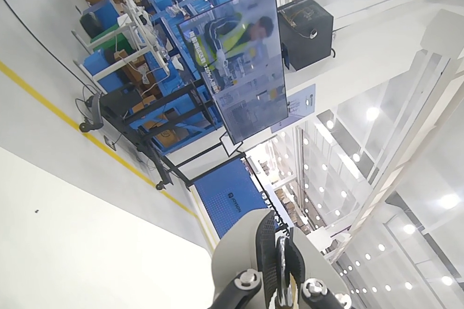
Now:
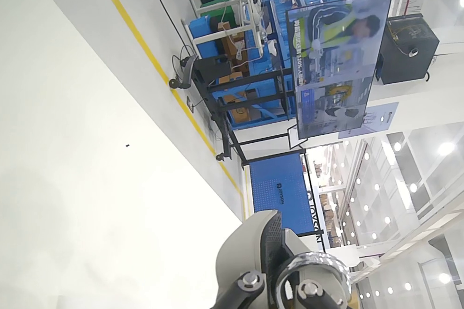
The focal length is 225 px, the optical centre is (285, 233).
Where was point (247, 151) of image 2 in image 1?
[187, 172]
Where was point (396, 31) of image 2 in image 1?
[292, 17]
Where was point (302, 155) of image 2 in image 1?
[243, 159]
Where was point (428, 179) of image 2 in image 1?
[366, 146]
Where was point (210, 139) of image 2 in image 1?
[143, 171]
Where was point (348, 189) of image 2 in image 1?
[299, 177]
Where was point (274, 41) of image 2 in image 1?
[177, 57]
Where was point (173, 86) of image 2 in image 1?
[85, 130]
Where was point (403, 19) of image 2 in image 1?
[295, 4]
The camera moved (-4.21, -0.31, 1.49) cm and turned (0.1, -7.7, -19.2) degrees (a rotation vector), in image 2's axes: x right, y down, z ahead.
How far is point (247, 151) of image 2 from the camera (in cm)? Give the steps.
Same point in image 1: (187, 172)
Lens distortion: small
With the camera's turn undone = (187, 172) rotated by (-0.1, 7.7, 19.2) degrees = (245, 152)
Parallax in x = 245 - 247 = -2 px, too small to triangulate
Depth by eye ≈ 364.3 cm
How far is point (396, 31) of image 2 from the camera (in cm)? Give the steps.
Same point in image 1: (292, 17)
Lens distortion: too large to triangulate
Depth by eye ≈ 260.7 cm
